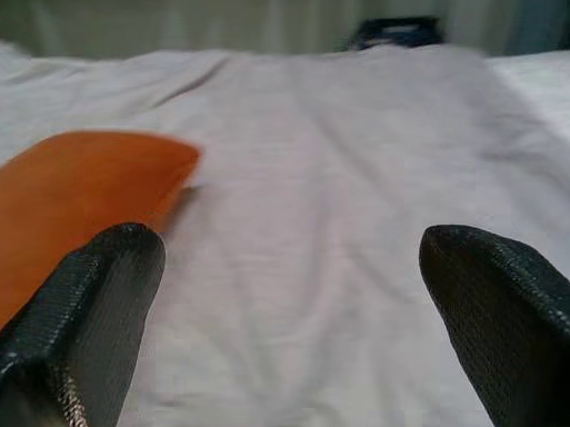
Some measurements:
- viewer distance to the towel @ (30, 215) (m): 0.400
- the surface at (315, 204) camera depth (m): 0.587
- nearer to lens (the surface at (510, 403) / the surface at (367, 120)): surface at (510, 403)
- closest to lens, the surface at (250, 386) or the surface at (291, 319): surface at (250, 386)
- range to the surface at (250, 406) (m): 0.356
